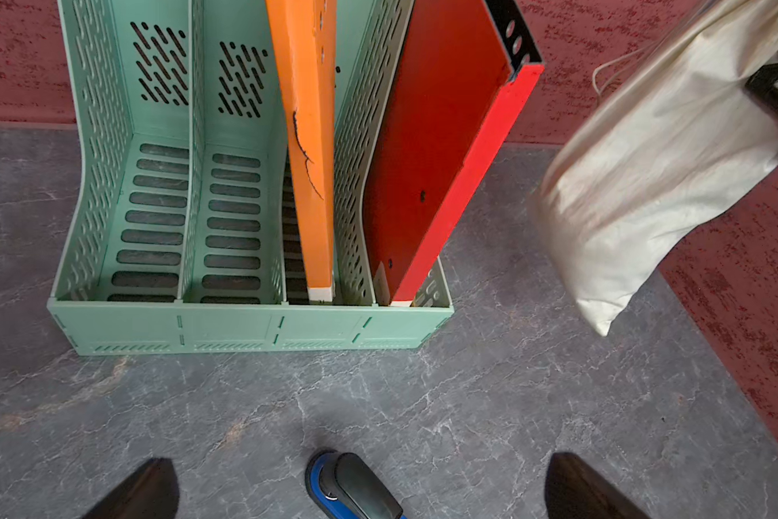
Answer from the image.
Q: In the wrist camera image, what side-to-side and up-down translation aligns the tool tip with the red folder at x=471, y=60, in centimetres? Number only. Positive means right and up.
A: [+5.8, +8.1]
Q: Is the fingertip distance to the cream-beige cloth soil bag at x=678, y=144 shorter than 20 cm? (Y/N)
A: N
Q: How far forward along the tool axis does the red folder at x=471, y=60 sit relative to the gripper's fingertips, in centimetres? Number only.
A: 16.4
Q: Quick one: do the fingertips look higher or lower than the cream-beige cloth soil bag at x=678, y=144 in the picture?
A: lower
